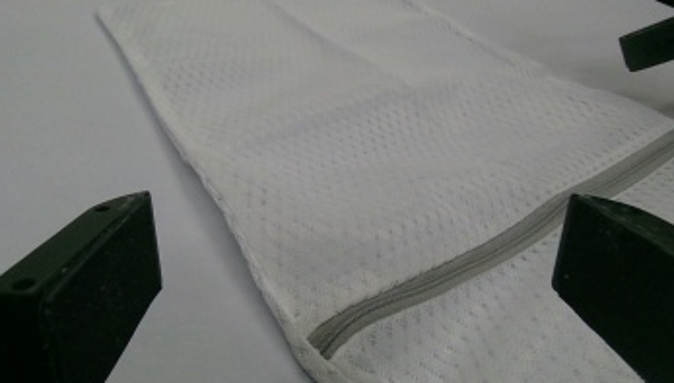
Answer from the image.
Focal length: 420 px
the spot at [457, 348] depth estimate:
0.17 m
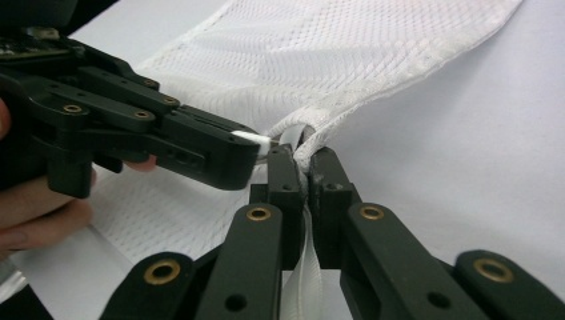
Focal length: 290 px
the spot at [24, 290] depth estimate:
0.18 m
